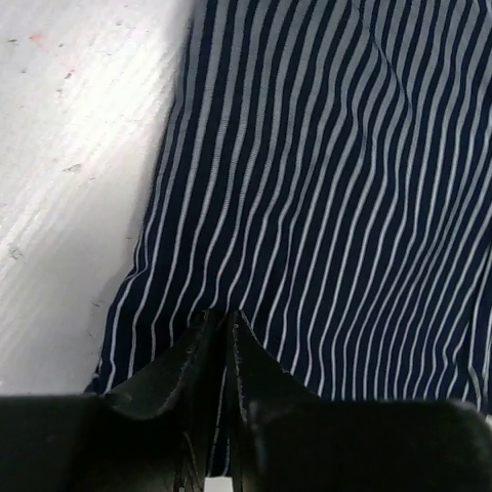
(1) gripper axis vs the striped cloth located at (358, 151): inside 3 cm? True or false?
Solution: False.
(2) What forward advance puts the fingertips level with the striped cloth?
Solution: 5 cm.
